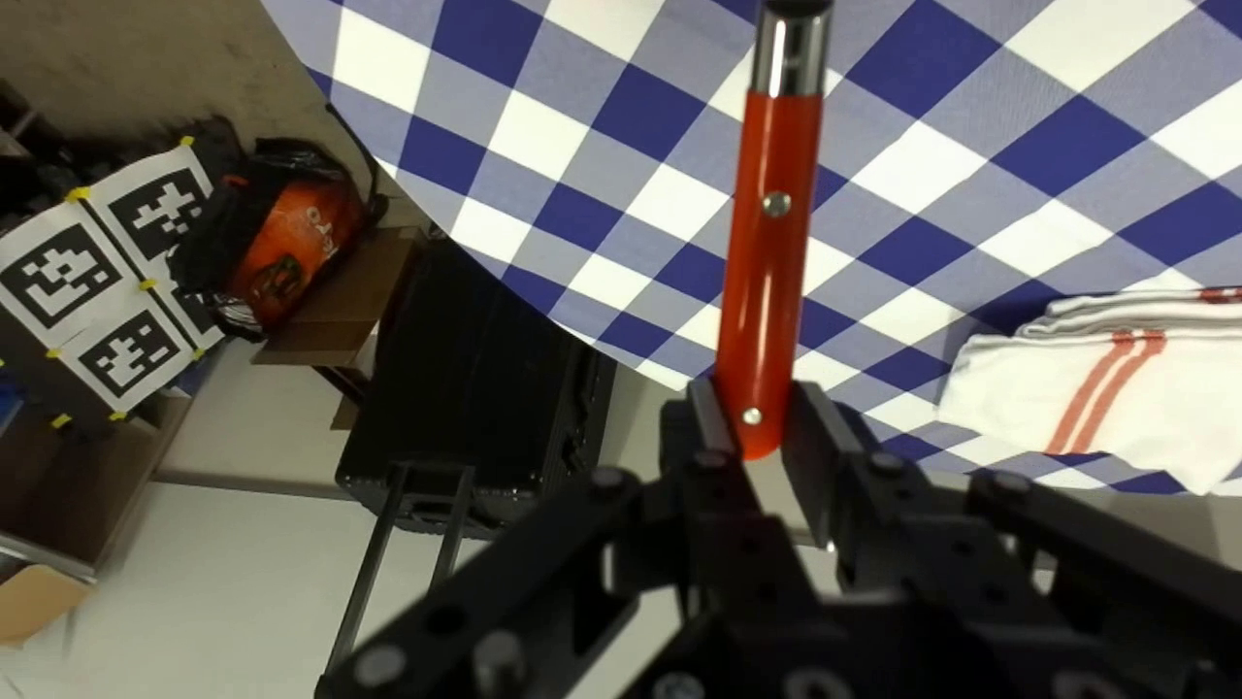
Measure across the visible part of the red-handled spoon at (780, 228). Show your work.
Real size ≈ 1.6 cm
Edges: (732, 223), (808, 232)
Size in pixels = sqrt((808 - 732)^2 + (232 - 223)^2) = 77 px
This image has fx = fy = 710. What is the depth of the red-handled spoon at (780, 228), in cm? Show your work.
Depth = focal length * real size / size in pixels = 710 * 1.6 / 77 = 14.8 cm
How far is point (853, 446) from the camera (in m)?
0.137
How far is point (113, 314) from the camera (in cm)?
149.9
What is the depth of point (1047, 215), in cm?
33.5
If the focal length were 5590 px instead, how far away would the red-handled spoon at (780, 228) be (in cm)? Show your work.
Depth = focal length * real size / size in pixels = 5590 * 1.6 / 77 = 116.2 cm
